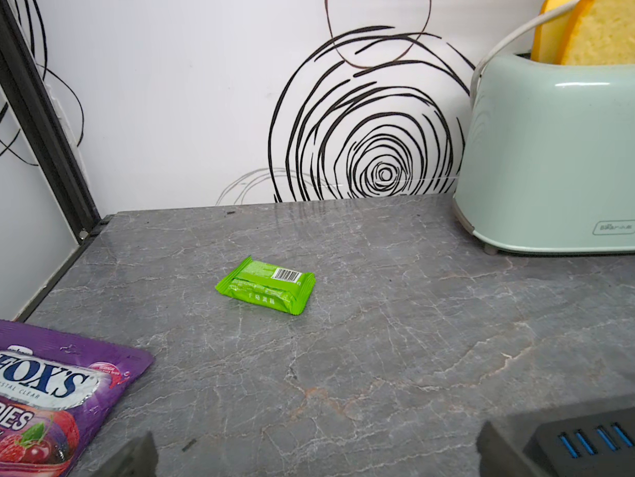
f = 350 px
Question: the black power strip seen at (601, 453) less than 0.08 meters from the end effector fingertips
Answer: Nope

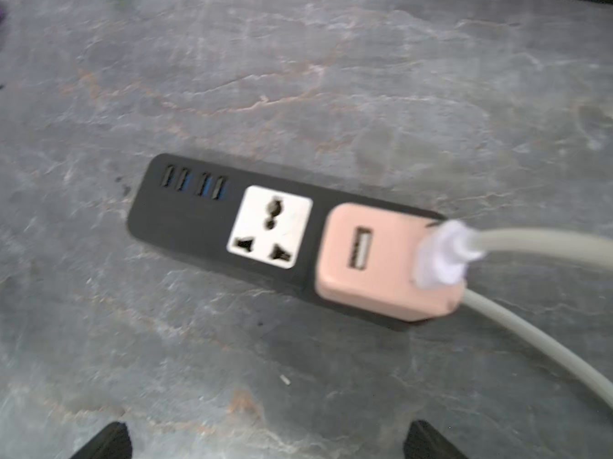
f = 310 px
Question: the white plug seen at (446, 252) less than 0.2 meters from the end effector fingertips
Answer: Yep

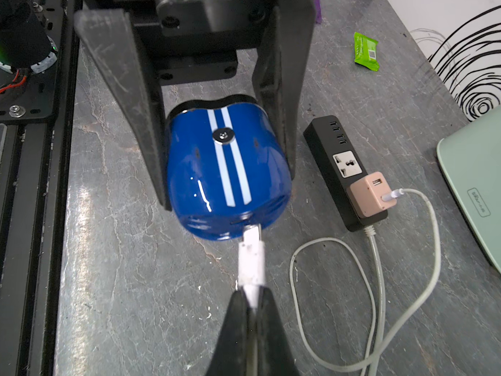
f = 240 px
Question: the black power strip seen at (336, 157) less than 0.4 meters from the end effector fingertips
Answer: Yep

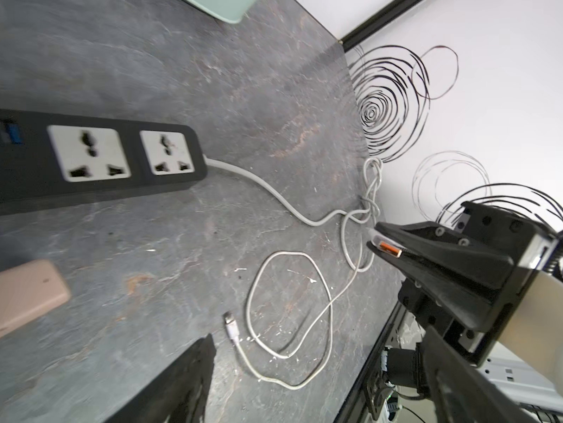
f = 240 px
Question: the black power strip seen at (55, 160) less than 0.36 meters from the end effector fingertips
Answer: Yep

